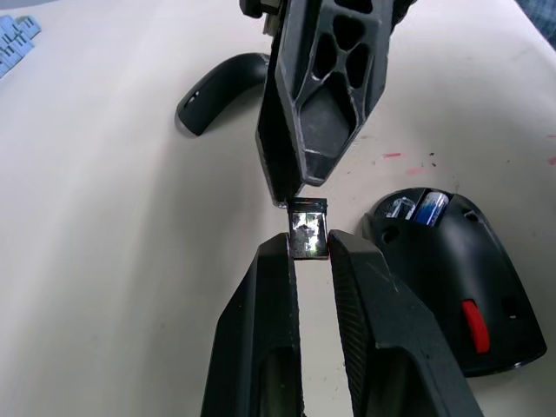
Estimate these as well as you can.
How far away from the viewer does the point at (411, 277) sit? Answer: 161 mm
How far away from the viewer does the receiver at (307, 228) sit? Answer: 101 mm
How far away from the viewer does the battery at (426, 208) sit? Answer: 177 mm
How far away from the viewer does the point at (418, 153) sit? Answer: 230 mm
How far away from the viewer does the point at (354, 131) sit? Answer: 88 mm
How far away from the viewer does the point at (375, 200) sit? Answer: 217 mm
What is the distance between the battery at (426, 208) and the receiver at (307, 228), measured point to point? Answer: 102 mm
